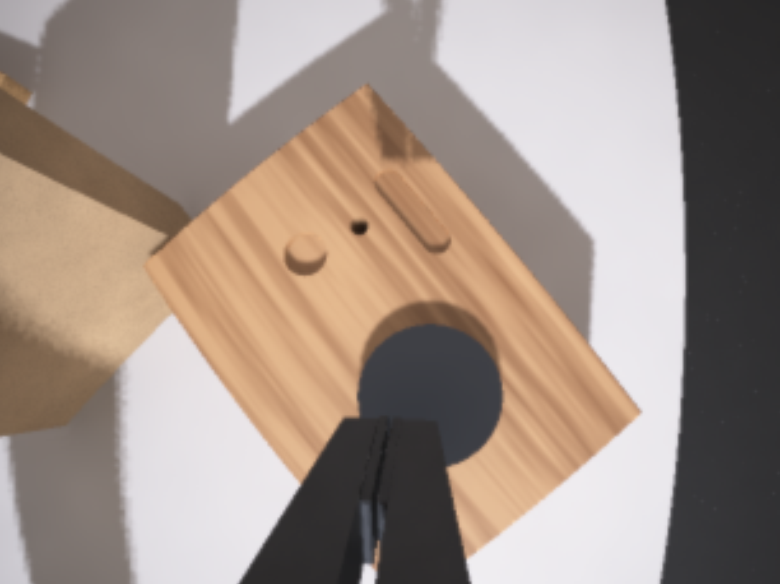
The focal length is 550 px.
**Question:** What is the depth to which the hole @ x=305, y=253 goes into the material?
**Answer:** 0.2 inches

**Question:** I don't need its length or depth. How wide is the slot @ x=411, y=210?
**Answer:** 0.4 inches

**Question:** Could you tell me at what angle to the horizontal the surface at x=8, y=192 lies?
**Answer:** 90 degrees

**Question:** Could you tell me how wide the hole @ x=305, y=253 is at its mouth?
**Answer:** 0.7 inches

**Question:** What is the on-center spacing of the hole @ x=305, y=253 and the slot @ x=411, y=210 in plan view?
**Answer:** 1.7 inches

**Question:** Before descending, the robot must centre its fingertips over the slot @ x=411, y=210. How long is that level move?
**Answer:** 2.9 inches

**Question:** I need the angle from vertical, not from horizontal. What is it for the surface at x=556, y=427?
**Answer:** 90 degrees

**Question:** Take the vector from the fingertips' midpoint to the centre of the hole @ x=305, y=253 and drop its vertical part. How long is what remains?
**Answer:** 2.7 inches

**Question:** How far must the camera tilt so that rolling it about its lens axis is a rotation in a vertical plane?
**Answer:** 83 degrees

